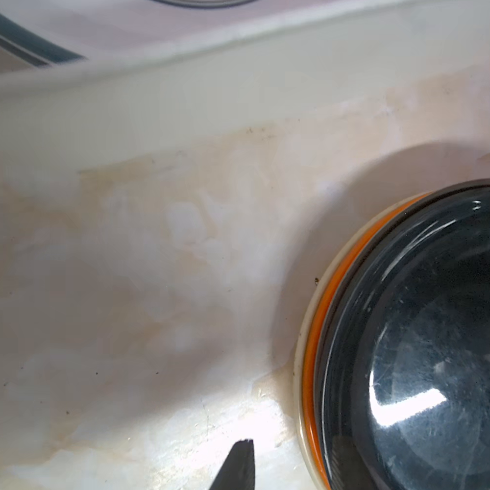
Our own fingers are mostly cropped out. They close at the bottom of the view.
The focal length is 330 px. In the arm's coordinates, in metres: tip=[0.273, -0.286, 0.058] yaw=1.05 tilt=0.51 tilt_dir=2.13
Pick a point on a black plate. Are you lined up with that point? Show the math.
Black plate: pixel (482, 383)
Spot straight below the gripper: (256, 398)
Error right in the image ~ 0.094 m
Error up in the image ~ 0.004 m
Image right, in the arm's axes = (cos(yaw), sin(yaw)) = (cos(1.05), sin(1.05)) = (0.498, 0.867)
Image up, in the arm's axes = (-sin(yaw), cos(yaw)) = (-0.867, 0.498)
Move = error right * image right + error up * image up = 0.094 * (0.498, 0.867) + 0.004 * (-0.867, 0.498) = (0.043, 0.083) m
Target = tip + move = (0.273, -0.286) + (0.043, 0.083) = (0.316, -0.203) m
Distance to move = sqrt(0.043**2 + 0.083**2) = 0.093 m
Lined up (within 0.02 m)? 0.093 >= 0.02, so no
